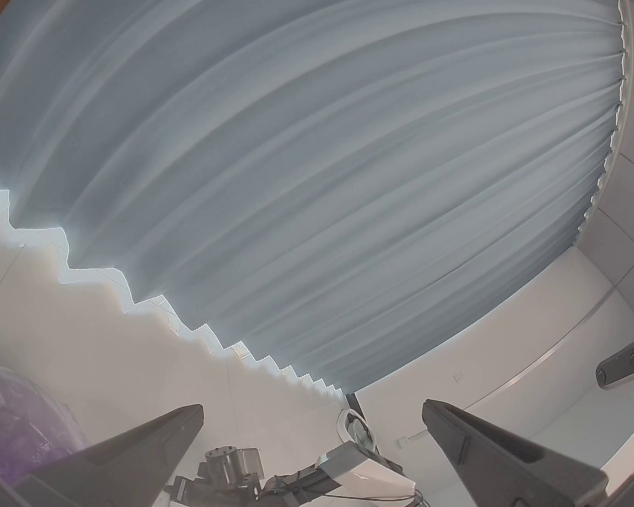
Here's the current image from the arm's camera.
> what depth is the point at column 396, row 440 at
[m] Round it. Just the number.
1.52
> Let me know the depth of the point at column 487, row 113. [m] Round it. Just the number.
0.65
> How far into the scene is the point at column 131, row 214, counting from the camera? [m] Round it. Just the number.
0.46
